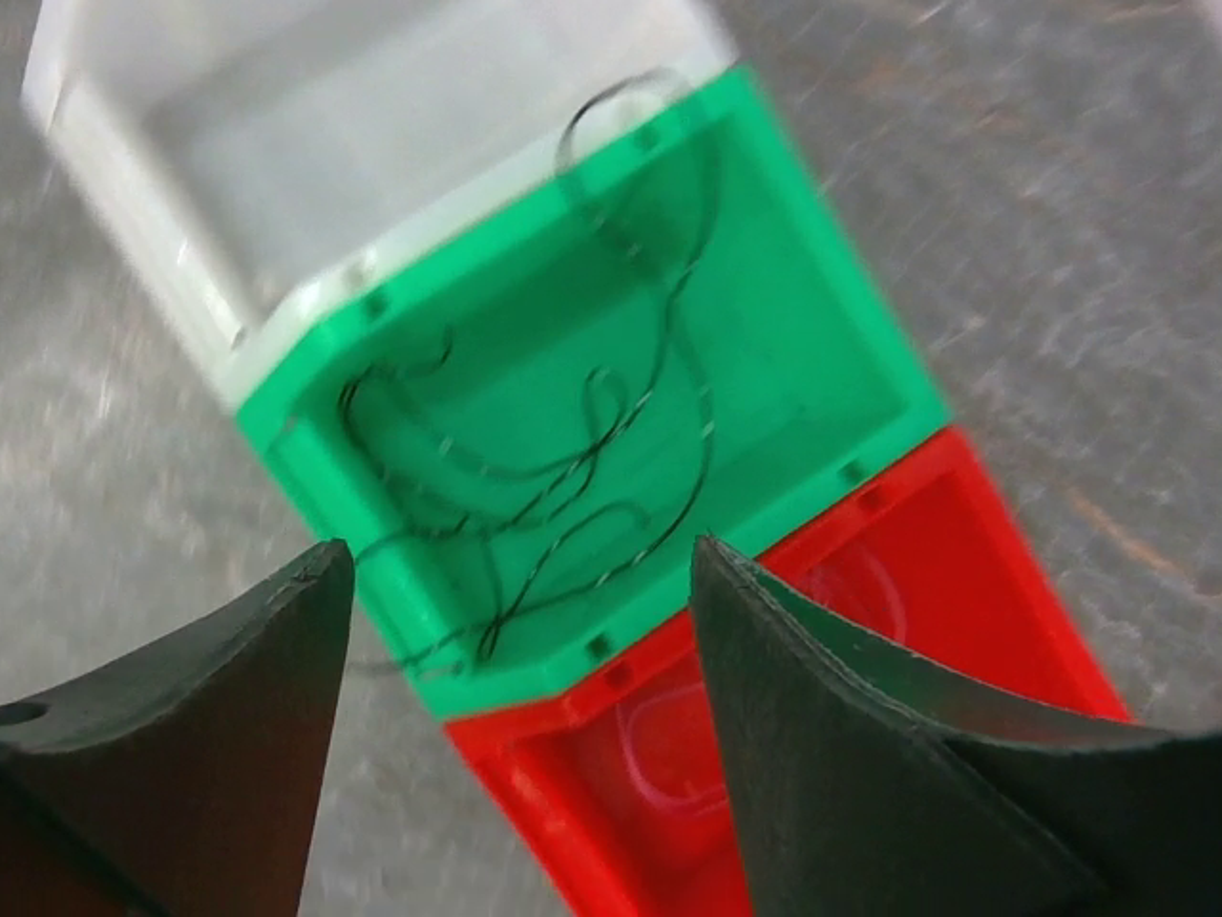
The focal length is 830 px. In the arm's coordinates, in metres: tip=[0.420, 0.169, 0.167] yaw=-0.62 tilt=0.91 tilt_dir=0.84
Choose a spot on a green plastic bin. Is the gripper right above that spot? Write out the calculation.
Green plastic bin: at (812, 287)
Spot straight below the gripper: (464, 516)
Gap right in the image ≈ 0.104 m
Gap up in the image ≈ 0.072 m
Image right, in the arm's axes = (cos(yaw), sin(yaw)) = (cos(-0.62), sin(-0.62)) = (0.814, -0.581)
Image up, in the arm's axes = (-sin(yaw), cos(yaw)) = (0.581, 0.814)
Move = gap right × image right + gap up × image up = 0.104 × (0.814, -0.581) + 0.072 × (0.581, 0.814) = (0.126, -0.002) m
Goal = tip + move = (0.420, 0.169) + (0.126, -0.002) = (0.546, 0.167) m
Length of the move = √(0.126² + (-0.002)²) = 0.126 m
Lined up (within 0.02 m)? 0.126 ≥ 0.02, so no
